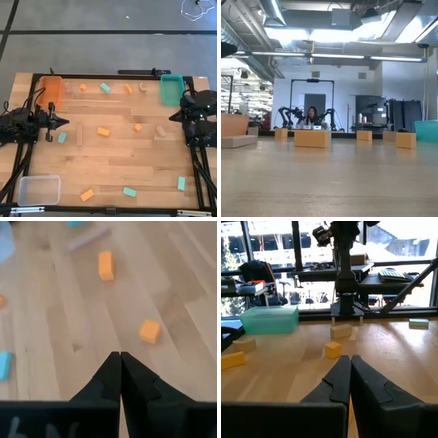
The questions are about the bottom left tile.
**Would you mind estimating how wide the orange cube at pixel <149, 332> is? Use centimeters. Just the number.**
3.8

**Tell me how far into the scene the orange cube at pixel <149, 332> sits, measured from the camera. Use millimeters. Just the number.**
345

